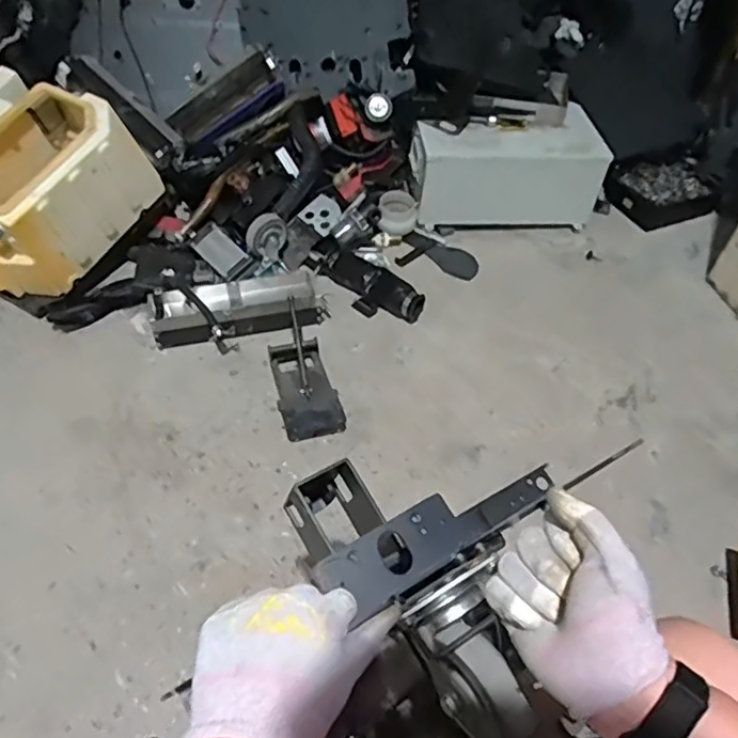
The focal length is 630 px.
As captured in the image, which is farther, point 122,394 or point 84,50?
point 84,50

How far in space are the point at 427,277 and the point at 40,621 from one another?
0.984 metres

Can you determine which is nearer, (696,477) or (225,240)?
(696,477)

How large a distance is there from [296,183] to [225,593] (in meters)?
0.942

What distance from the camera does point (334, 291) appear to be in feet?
4.556

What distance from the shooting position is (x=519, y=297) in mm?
1393

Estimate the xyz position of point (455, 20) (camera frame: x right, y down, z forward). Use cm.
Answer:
(21.5, -86.7, 158.9)

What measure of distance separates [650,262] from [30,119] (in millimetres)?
1381

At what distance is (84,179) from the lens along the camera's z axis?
3.965ft

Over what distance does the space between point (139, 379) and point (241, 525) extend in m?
0.392

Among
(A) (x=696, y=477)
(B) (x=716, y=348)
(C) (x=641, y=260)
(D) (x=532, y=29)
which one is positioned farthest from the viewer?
(D) (x=532, y=29)

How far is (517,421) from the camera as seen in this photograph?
1.180 meters

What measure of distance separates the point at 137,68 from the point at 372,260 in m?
0.773

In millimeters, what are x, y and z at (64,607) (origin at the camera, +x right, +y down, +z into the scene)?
(-449, 352, 904)

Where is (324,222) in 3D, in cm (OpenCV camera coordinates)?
(-10.6, -34.3, 147.8)

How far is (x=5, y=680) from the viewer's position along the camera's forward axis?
32.64 inches

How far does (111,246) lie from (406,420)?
0.734 m

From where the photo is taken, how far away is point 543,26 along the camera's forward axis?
1653mm

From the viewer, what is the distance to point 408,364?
1.273 metres

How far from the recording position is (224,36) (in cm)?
154.2

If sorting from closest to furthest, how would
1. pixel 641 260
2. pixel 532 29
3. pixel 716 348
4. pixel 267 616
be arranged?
pixel 267 616 < pixel 716 348 < pixel 641 260 < pixel 532 29

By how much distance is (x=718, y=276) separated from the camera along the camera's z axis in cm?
137.8

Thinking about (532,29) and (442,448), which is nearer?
(442,448)
